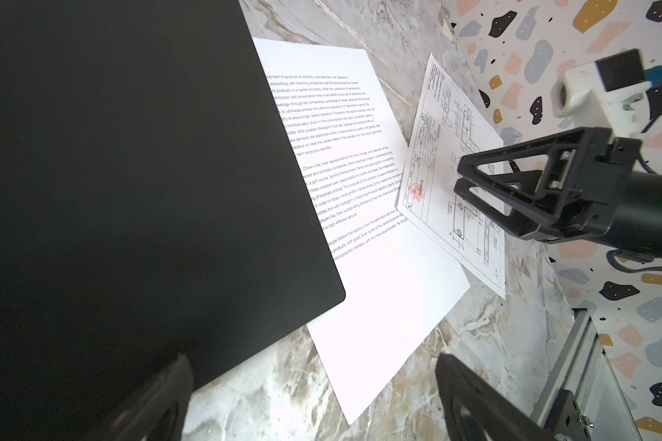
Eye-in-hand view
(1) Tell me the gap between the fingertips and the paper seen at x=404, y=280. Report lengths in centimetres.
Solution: Roughly 16.8 cm
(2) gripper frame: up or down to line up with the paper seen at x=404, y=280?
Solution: Down
